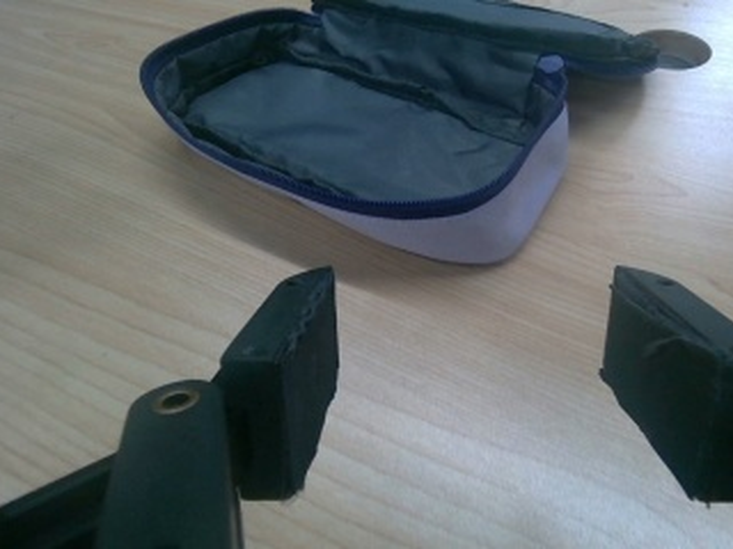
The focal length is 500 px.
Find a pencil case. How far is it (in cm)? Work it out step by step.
Position in the image: (379, 106)
Opposite edges: (157, 50), (566, 152)
Apparent span = √((566 - 157)² + (152 - 50)²) = 422 px
Real span ≈ 21.8 cm
Distance from the camera = focal length × real span / apparent span = 500 × 21.8 / 422 = 25.8 cm
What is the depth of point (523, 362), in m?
0.189
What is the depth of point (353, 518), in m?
0.159
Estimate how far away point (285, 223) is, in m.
0.242
